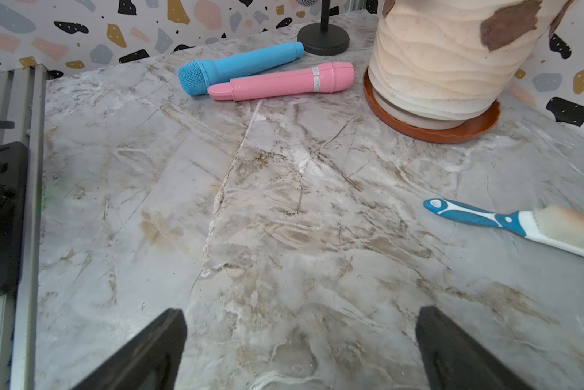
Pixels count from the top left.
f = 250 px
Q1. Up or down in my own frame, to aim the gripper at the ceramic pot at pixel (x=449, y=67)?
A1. up

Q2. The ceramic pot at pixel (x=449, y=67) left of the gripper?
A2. No.

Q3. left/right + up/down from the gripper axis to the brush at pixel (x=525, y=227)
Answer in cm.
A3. right 24.0; down 7.4

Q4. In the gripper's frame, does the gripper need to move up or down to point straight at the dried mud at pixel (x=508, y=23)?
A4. up

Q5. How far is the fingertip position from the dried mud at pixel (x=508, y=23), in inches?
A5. 12.7

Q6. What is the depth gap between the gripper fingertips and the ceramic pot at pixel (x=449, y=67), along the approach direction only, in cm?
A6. 25.6

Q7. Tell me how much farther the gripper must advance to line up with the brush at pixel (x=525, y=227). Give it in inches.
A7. 6.1

